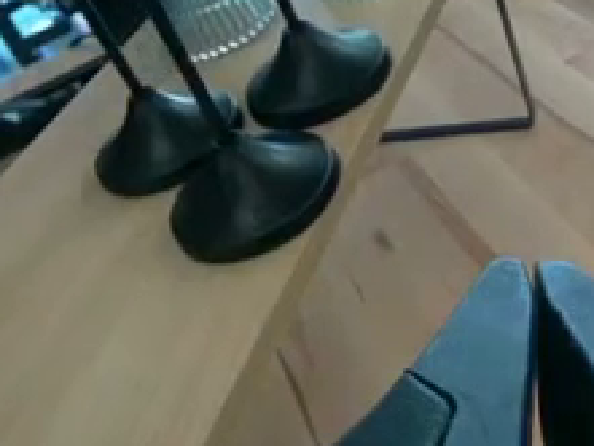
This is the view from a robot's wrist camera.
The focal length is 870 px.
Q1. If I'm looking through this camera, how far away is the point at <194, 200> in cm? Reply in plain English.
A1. The point at <194, 200> sits about 34.3cm away.

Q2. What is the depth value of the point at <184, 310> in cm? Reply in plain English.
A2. Estimated at 31.6cm.

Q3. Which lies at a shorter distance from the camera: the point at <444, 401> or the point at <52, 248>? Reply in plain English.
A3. It's the point at <444, 401>.

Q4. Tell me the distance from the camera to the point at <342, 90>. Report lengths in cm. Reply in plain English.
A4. It's roughly 37.0cm from the lens.

